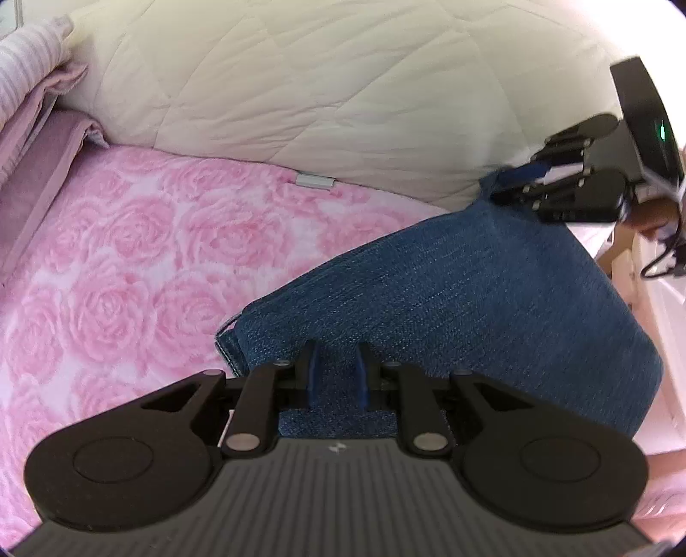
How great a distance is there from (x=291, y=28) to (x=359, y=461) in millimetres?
343

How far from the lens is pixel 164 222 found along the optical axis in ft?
1.14

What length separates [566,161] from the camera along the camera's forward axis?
0.21 metres

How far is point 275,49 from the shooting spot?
0.26 meters

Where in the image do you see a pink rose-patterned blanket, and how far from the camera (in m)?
(106, 279), 0.308 m

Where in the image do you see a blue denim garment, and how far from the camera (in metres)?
(493,291), 0.186 metres

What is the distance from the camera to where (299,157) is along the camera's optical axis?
0.34m

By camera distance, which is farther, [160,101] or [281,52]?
[160,101]

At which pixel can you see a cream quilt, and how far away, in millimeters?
[321, 86], 276 millimeters

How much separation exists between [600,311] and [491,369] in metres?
0.14

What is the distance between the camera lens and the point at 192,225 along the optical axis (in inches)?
13.51

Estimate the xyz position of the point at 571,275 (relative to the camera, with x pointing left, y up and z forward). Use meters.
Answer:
(-0.193, 0.002, 0.209)

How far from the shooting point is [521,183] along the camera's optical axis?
9.38 inches

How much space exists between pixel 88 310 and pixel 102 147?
0.31m

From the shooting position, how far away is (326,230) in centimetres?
33.7

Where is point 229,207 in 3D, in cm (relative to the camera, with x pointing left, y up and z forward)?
(11.9, 8.0, 35.1)

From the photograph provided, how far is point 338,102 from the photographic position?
282 millimetres

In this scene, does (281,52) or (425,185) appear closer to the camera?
(281,52)

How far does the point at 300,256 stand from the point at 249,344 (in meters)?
0.19

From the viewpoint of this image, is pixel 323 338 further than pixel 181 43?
No
